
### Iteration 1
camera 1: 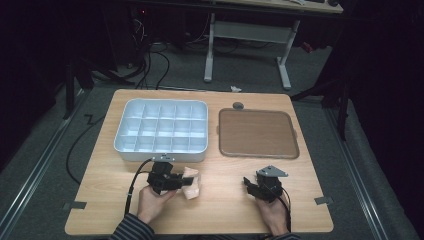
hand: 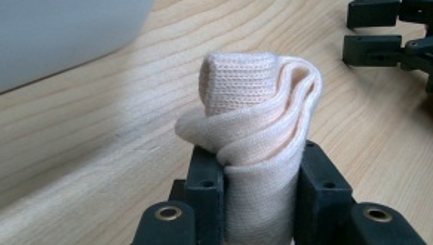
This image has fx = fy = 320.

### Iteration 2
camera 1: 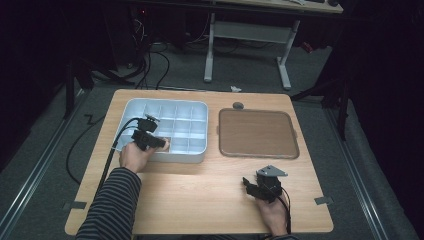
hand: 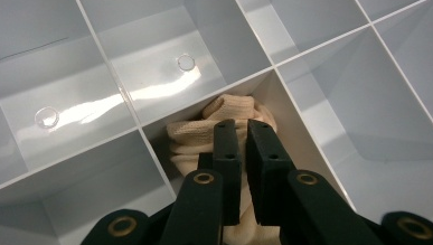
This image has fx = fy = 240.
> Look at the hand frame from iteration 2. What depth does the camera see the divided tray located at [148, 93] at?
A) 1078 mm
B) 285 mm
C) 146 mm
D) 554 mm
C
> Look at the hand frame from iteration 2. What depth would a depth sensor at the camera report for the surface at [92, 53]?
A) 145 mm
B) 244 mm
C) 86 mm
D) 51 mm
A
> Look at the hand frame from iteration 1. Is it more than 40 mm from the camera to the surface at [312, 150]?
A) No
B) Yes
B
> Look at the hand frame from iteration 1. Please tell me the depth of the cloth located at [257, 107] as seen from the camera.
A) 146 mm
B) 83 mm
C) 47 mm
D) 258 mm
B
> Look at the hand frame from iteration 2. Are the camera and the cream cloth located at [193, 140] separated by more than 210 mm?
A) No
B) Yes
A
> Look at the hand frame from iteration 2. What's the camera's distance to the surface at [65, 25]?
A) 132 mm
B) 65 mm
A
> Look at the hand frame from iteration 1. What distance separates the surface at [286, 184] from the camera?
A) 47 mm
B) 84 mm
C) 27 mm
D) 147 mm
B
